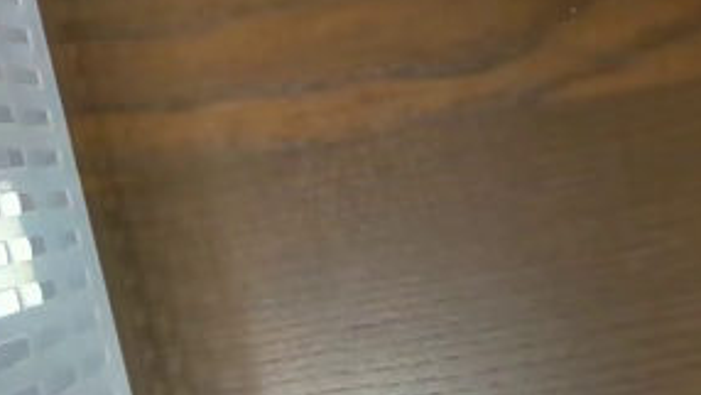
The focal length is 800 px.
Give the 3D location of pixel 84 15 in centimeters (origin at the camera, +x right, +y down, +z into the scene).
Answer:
(-8.9, -6.2, 27.9)

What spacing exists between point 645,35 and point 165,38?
6.17 inches

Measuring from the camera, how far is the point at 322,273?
0.267 metres

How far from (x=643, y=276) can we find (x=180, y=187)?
0.155 meters

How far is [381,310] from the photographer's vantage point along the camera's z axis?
264mm

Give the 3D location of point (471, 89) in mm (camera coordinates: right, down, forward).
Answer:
(39, -34, 252)

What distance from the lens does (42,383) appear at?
23.5cm

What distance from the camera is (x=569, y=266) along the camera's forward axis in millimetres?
249

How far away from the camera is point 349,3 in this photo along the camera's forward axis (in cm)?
25.8

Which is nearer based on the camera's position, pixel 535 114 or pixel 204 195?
pixel 535 114

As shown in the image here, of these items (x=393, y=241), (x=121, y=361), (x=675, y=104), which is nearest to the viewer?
(x=675, y=104)

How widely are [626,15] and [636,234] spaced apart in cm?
6.8

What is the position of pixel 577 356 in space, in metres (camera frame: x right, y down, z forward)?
(0.073, 0.051, 0.251)

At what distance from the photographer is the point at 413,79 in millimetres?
256

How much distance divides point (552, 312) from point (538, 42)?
3.39 inches

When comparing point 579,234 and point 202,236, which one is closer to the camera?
point 579,234

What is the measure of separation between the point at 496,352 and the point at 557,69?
0.093 metres

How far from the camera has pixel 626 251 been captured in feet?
0.802

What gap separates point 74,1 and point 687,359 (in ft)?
0.770

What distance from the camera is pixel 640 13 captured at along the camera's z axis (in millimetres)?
238

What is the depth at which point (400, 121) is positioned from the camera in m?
0.258

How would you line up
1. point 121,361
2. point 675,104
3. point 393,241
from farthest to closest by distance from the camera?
point 121,361, point 393,241, point 675,104

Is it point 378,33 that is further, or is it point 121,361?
point 121,361
